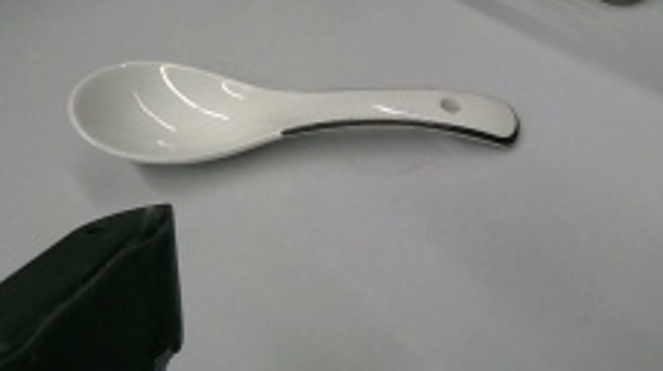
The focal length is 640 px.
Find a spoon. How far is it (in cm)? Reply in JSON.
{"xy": [156, 112], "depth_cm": 20.1}
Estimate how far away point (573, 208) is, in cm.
16.6
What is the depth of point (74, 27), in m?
0.27
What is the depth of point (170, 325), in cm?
8.0
